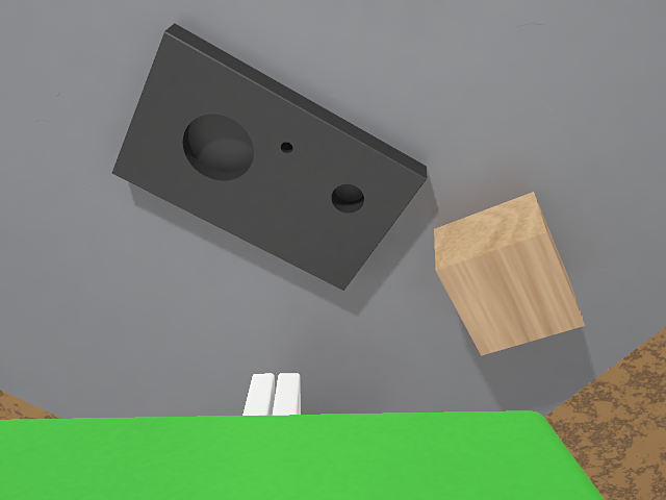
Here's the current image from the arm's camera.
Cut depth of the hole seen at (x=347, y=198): 11 millimeters
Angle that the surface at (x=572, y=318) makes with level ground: 0°
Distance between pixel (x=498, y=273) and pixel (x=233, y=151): 129 millimeters
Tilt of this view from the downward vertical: 35°
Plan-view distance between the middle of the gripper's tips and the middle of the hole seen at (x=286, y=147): 26 millimeters
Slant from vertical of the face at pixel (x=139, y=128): 90°
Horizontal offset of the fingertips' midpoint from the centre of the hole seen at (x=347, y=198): 32 millimeters
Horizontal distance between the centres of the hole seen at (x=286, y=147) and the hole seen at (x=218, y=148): 31 millimeters
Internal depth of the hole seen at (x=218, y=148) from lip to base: 8 millimeters
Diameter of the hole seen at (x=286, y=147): 5 millimeters
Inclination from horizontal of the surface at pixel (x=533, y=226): 90°
